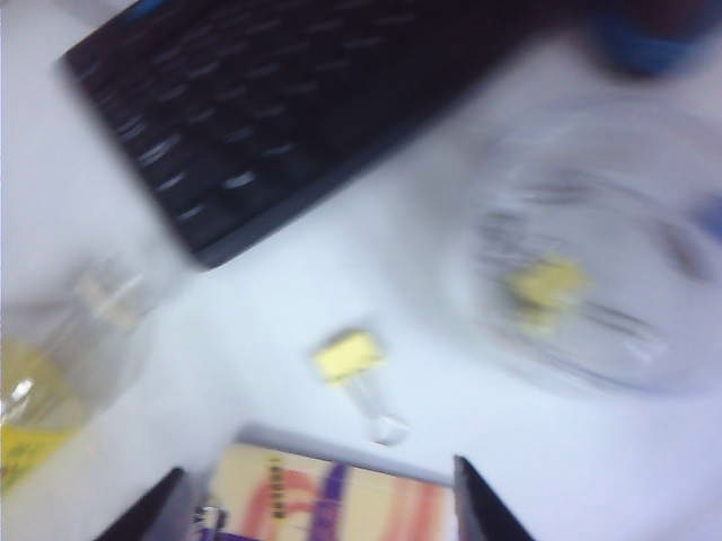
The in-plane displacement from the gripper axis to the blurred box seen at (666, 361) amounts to 13.0 cm to the right and 5.5 cm down.
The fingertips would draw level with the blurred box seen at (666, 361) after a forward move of 10.4 cm.
